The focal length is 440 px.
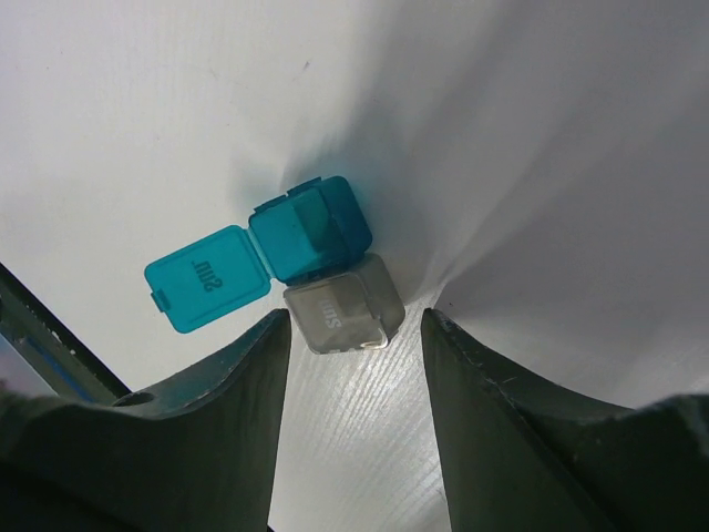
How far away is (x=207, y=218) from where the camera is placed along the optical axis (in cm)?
20.2

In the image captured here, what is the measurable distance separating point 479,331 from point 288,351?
0.064 metres

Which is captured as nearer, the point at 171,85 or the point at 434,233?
the point at 434,233

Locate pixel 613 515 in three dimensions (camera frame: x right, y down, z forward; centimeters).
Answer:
(2.6, 2.6, 4.4)

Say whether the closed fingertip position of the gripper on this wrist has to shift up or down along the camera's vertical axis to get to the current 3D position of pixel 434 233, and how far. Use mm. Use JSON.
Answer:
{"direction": "up", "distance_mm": 28}

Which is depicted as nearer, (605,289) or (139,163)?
(605,289)

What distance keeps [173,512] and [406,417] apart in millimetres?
132

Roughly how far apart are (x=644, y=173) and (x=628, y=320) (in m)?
0.040

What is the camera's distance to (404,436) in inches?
7.46

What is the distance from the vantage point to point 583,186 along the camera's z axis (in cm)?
11.0

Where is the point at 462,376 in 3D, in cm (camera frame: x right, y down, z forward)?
(2.2, 2.3, 9.3)

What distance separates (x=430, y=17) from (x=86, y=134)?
0.662 ft

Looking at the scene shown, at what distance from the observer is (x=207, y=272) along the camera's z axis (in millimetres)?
155

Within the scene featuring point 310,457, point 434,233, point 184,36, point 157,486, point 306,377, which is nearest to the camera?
point 157,486

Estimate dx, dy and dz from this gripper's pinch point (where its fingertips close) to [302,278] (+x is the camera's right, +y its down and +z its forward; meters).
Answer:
(-0.019, -0.013, 0.002)

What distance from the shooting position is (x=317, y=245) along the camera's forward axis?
140 millimetres

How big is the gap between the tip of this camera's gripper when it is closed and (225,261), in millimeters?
51

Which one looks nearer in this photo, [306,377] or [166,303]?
[166,303]

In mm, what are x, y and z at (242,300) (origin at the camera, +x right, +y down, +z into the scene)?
(-43, 12, 159)

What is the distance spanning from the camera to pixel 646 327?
0.115 m

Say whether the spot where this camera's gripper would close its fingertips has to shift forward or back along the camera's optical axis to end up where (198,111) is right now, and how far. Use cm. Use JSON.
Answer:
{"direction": "forward", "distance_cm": 2.5}

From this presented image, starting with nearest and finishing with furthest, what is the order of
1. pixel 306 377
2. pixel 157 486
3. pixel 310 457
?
pixel 157 486, pixel 306 377, pixel 310 457

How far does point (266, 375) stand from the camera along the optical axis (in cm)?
10.9

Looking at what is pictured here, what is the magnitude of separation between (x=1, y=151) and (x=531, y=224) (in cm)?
35.3

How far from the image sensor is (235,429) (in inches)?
3.26

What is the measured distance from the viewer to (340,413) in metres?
0.209

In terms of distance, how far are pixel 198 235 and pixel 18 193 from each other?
205 mm
